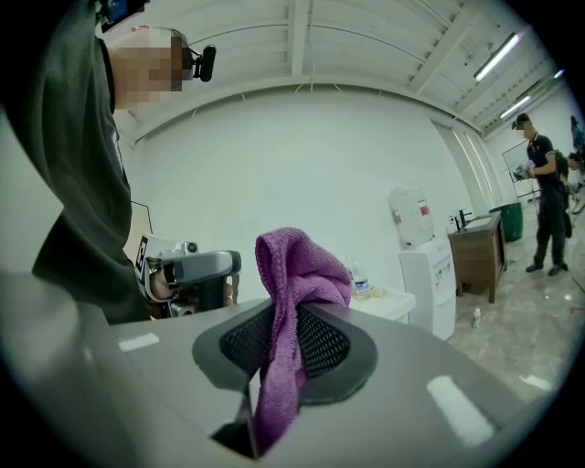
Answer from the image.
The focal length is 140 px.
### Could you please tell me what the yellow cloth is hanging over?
The cloth is actually purple, and it is draped over the dark gripper in front of the camera.

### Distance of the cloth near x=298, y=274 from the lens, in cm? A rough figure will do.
Around 10 cm.

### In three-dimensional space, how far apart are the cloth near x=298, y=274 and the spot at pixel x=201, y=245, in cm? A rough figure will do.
Around 107 cm.

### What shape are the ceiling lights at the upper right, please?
Long, thin and straight

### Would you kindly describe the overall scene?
This is a wide, fisheye view of a bright indoor room with white walls and a beamed ceiling. A person in dark clothing with a head-mounted device stands close by on the left, while others stand in the background on the right. A water dispenser and a brown wooden piece of furniture with a sink are near the wall.

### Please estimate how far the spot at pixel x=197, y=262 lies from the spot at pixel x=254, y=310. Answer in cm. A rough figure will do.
Around 10 cm.

